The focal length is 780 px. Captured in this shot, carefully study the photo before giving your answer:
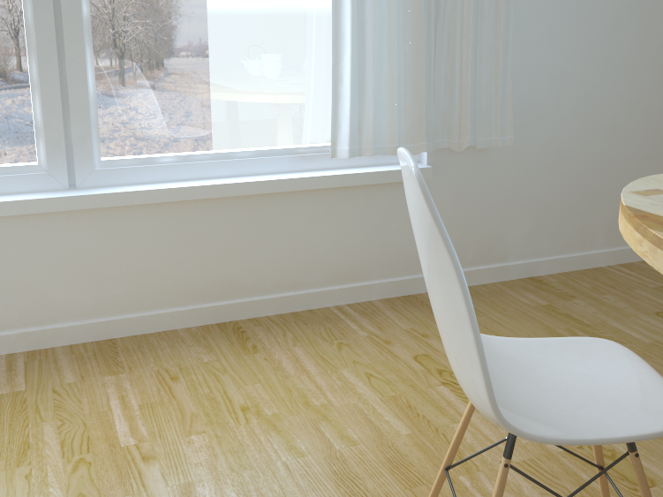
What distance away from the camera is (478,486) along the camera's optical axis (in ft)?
6.39

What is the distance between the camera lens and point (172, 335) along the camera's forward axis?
2864 mm

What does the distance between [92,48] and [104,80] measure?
115mm

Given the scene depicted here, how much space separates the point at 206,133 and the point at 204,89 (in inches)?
6.3

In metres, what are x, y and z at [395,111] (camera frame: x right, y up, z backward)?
(0.24, 0.51, -2.89)

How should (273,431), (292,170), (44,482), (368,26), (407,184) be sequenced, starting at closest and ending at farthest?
(407,184) → (44,482) → (273,431) → (368,26) → (292,170)

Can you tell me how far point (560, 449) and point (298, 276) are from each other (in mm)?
1276

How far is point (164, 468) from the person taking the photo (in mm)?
2026

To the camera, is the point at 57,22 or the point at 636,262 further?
the point at 636,262

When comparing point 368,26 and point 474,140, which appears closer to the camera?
point 368,26

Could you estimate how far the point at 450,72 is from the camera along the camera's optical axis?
118 inches

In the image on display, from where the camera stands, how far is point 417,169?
1217 mm

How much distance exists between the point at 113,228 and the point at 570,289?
1.90m

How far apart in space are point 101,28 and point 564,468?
200 cm

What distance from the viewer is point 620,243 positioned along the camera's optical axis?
3.66 m

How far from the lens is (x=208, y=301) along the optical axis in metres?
2.95

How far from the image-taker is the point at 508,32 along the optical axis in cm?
305

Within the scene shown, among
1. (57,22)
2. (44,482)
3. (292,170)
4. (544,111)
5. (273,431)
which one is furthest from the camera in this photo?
(544,111)

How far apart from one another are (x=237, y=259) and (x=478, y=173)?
1080 mm

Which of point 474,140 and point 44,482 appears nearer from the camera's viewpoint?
point 44,482

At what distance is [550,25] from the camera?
126 inches

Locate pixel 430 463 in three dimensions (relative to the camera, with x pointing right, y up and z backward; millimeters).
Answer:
(256, -557, -2047)

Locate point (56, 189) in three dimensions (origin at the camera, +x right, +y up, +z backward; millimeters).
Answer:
(-950, 204, -2685)
